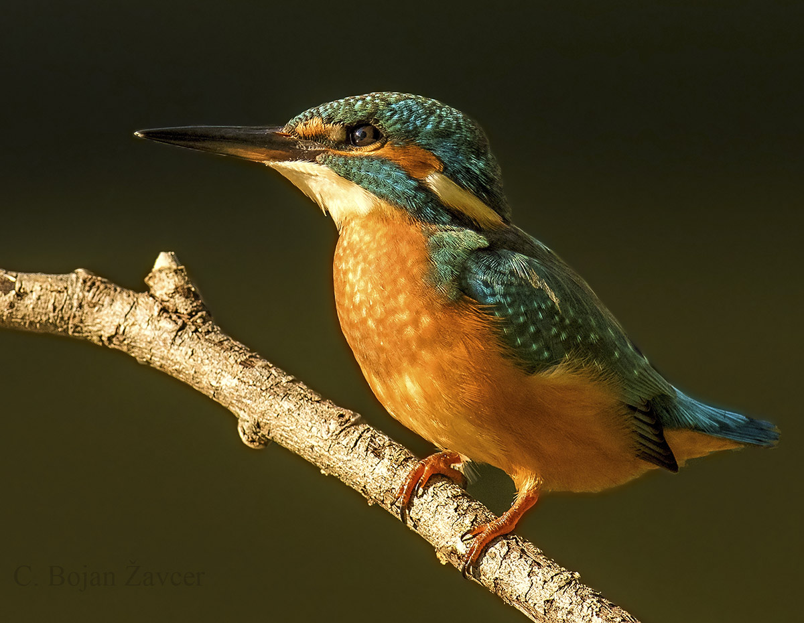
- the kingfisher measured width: 4.9 centimetres
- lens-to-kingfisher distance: 26.4 centimetres
